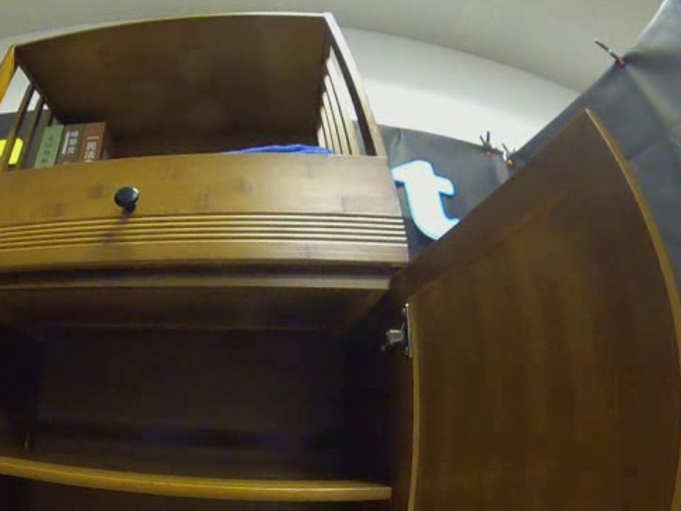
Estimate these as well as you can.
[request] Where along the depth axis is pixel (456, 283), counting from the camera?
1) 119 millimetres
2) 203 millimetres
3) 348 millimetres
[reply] 3
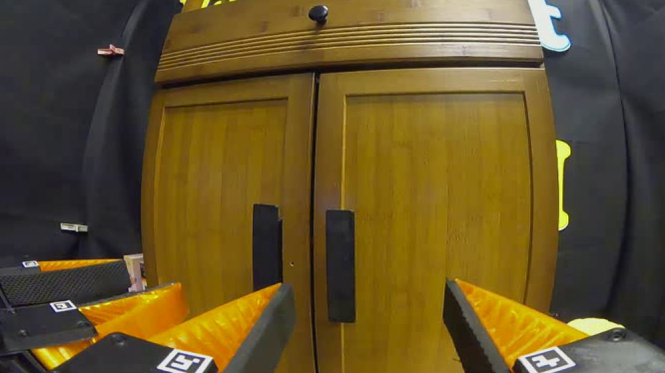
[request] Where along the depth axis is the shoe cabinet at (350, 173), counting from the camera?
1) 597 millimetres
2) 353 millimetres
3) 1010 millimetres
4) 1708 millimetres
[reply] 2
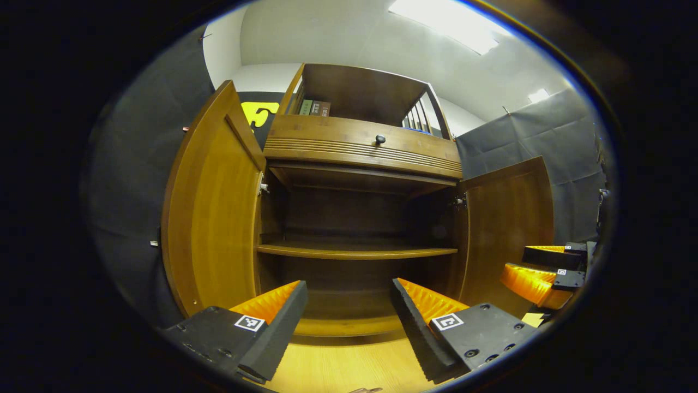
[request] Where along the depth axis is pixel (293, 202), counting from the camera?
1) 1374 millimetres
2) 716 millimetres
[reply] 2
